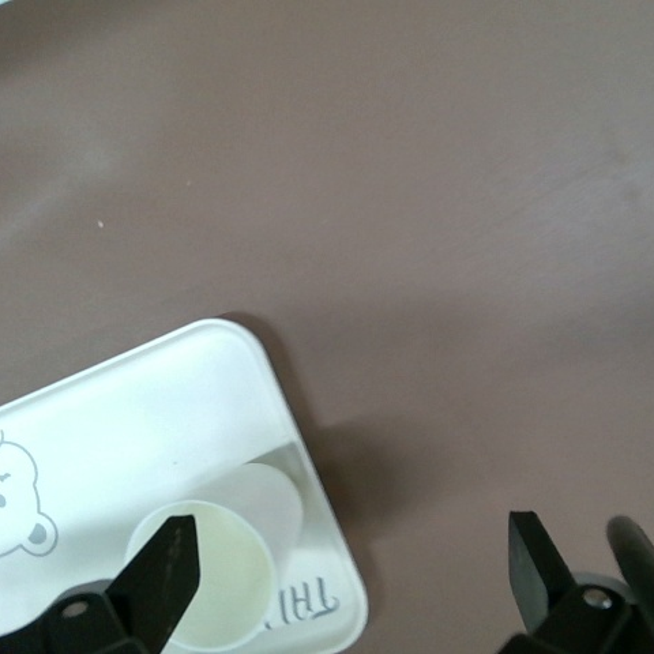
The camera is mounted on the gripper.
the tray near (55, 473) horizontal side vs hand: Left.
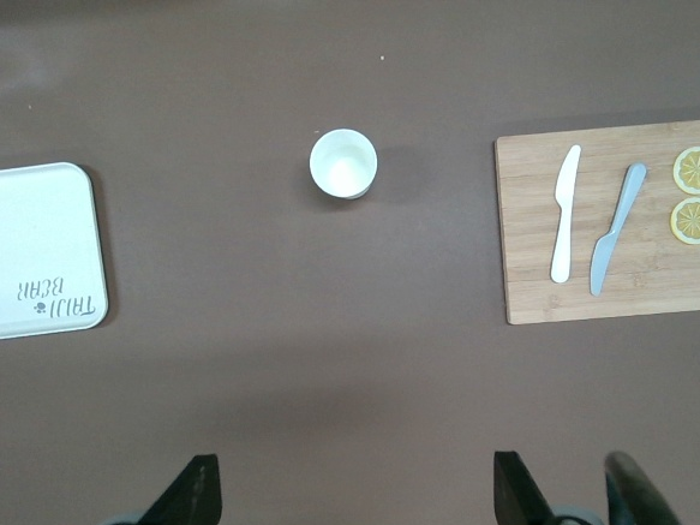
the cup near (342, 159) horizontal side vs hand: Left.
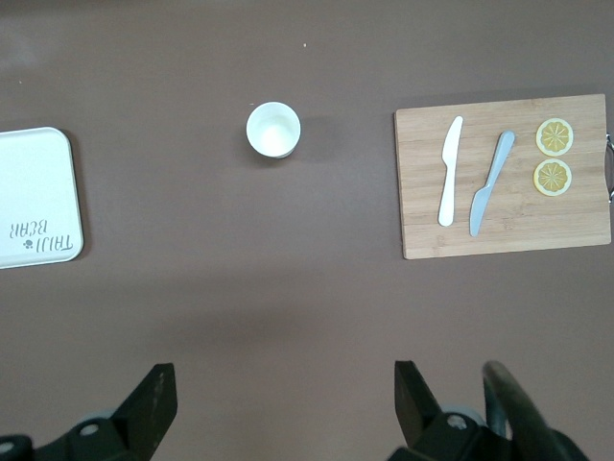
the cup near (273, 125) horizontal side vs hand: Left.
